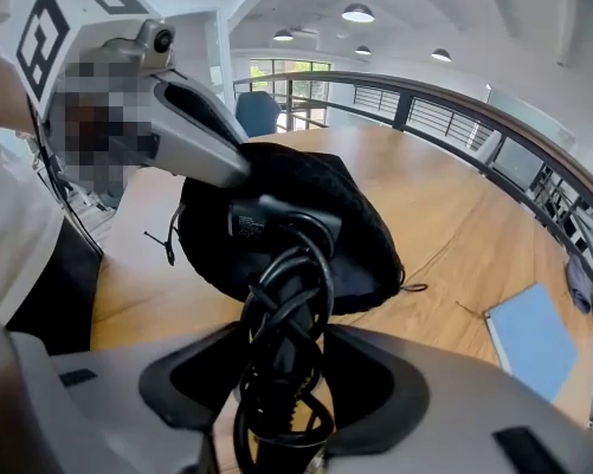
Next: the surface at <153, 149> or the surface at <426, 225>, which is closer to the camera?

surface at <153, 149>

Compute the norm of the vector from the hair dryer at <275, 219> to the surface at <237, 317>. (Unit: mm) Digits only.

100

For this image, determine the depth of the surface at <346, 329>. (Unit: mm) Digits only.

86

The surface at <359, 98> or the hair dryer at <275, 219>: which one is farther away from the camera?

surface at <359, 98>

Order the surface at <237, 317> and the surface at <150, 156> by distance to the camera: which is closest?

surface at <150, 156>

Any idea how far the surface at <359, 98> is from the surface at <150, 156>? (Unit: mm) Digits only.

7475

